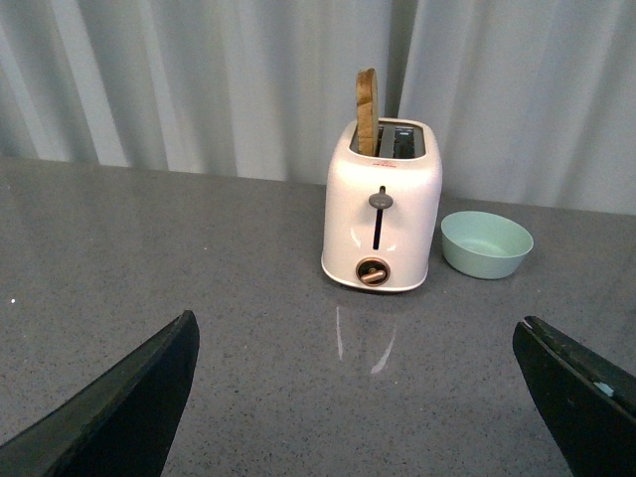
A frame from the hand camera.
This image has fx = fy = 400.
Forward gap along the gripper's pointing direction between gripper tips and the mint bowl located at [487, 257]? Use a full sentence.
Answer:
Measured along the approach axis, the fingertips are short of the mint bowl located at [487, 257] by 13 in.
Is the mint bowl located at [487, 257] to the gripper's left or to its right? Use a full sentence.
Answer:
With the gripper as reference, the mint bowl located at [487, 257] sits to the right.
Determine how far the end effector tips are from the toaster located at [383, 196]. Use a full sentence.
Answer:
The gap from the gripper tips to the toaster located at [383, 196] is around 12 in.
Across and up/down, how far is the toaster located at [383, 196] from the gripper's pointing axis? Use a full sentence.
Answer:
Move the gripper 2 in to the right and 3 in down.
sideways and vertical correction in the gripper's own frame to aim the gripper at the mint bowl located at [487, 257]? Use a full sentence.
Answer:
It's 8 in to the right and 8 in down in the gripper's frame.
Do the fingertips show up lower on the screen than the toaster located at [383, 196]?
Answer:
Yes.
